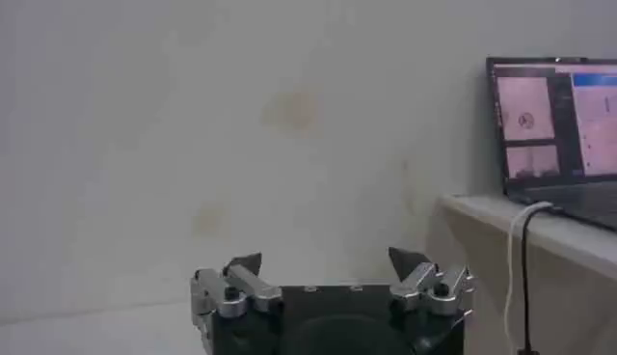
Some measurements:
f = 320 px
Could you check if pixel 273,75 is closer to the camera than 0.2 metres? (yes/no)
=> No.
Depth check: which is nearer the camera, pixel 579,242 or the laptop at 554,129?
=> Pixel 579,242.
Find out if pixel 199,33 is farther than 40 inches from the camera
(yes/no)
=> No.
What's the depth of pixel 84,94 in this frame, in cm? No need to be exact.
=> 47 centimetres.
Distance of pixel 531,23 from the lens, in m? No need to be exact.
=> 0.61 metres.
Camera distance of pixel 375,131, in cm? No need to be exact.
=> 58 centimetres.
